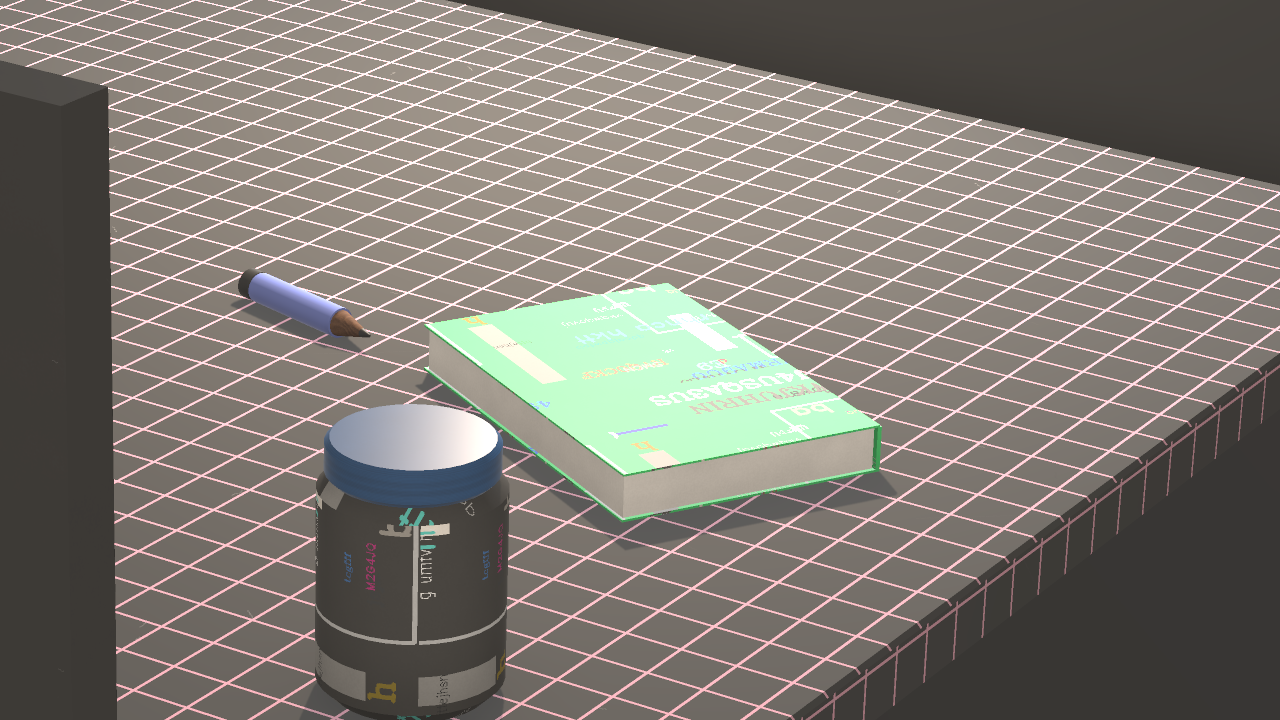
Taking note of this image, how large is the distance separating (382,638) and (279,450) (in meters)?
0.266

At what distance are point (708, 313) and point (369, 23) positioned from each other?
511 mm

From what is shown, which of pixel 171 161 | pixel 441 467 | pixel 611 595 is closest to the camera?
pixel 441 467

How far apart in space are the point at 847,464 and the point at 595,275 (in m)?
0.253

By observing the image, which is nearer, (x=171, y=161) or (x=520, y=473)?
(x=520, y=473)

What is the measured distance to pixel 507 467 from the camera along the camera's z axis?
1854 millimetres

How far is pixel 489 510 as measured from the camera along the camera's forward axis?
63.28 inches

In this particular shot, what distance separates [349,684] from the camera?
63.98 inches

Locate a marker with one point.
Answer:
(299, 304)

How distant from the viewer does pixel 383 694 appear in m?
1.620

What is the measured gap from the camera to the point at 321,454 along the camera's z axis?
6.103 ft

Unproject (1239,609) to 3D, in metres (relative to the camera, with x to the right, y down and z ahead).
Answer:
(0.317, 0.132, 2.306)

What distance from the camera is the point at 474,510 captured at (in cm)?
160.3

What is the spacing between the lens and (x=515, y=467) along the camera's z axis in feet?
6.083

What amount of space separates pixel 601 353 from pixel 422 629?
33.2cm

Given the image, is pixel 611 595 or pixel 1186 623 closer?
pixel 611 595

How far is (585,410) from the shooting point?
1.858 metres

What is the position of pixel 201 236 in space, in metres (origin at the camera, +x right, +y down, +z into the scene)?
(-0.211, -0.059, 2.099)
